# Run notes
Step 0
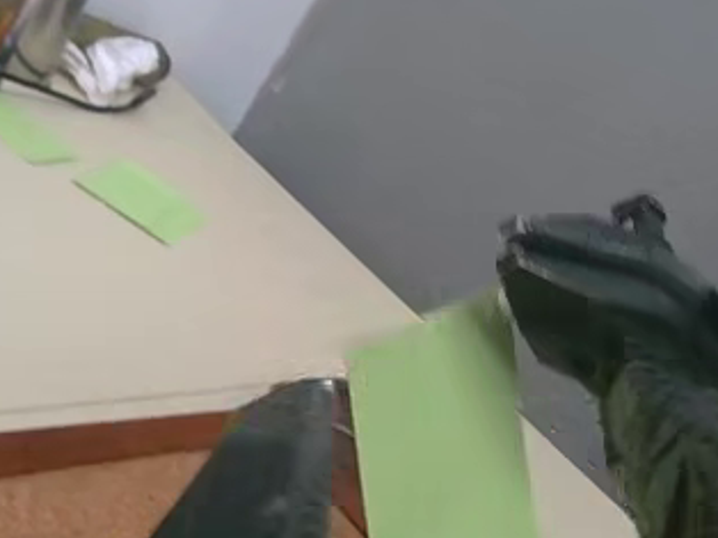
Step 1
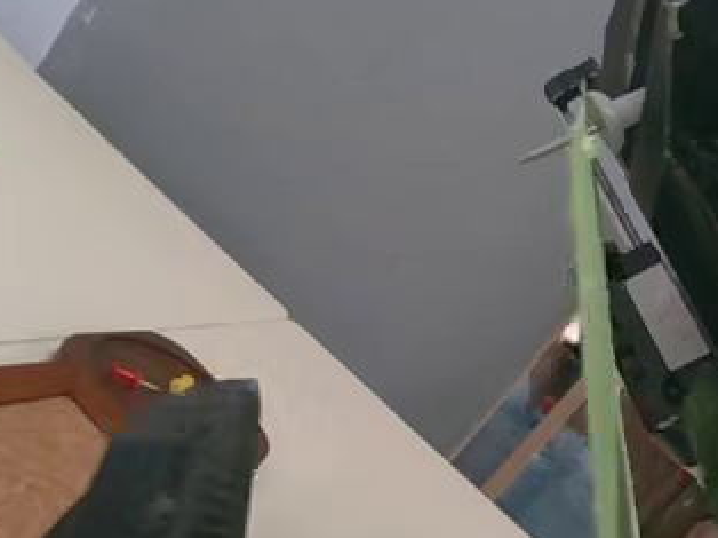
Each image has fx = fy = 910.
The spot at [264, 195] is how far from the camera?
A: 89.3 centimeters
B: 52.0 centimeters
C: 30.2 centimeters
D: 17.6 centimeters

A

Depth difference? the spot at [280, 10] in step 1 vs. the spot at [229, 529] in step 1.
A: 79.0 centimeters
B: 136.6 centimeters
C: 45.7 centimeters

A

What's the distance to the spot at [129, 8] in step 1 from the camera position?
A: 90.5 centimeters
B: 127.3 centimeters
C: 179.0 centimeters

A

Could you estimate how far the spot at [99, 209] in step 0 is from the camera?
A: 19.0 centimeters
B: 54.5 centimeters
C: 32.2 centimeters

B

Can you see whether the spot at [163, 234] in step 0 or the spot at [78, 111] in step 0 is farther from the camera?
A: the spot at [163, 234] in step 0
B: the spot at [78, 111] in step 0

B

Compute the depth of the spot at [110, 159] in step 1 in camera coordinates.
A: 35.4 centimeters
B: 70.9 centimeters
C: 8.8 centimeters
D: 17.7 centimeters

B

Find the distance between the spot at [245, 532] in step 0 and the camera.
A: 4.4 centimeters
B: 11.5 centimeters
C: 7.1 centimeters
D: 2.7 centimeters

C

